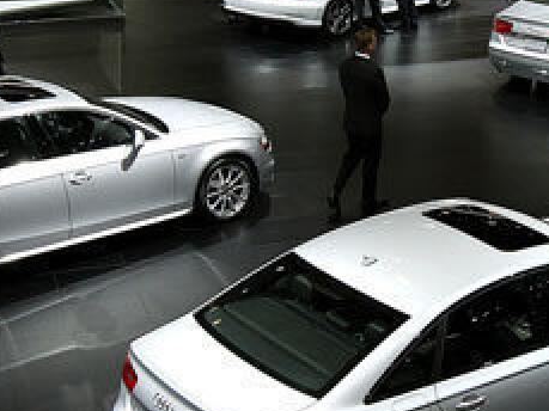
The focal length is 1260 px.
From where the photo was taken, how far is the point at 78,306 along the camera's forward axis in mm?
9191

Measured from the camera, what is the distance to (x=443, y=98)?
14.1 meters

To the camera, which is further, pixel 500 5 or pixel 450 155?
pixel 500 5

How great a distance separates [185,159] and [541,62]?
207 inches

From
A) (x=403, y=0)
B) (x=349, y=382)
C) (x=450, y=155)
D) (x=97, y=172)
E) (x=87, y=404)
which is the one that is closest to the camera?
(x=349, y=382)

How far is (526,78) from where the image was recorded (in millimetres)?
14116

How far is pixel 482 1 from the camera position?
1911 cm

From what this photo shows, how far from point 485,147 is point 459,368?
21.5 feet

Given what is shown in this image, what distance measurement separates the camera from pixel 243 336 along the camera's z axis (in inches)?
254

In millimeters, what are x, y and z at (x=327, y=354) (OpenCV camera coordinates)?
(257, 718, 6145)

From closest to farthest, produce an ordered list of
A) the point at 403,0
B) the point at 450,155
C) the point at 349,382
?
the point at 349,382 < the point at 450,155 < the point at 403,0

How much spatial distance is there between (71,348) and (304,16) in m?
8.57

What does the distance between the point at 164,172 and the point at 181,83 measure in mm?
4982

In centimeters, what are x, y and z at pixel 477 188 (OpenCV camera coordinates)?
(184, -15, 1132)

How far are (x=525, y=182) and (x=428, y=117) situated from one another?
2162 millimetres

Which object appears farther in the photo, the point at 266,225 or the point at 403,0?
the point at 403,0

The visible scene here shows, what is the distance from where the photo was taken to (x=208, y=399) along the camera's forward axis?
5980 mm

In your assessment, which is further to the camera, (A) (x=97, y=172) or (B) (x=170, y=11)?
(B) (x=170, y=11)

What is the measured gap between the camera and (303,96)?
14176 millimetres

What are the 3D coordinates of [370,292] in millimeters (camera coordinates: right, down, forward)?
(482, 435, 6351)

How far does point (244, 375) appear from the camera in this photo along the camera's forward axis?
6112mm

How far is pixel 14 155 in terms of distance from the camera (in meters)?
9.33

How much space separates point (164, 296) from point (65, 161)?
1.25 m
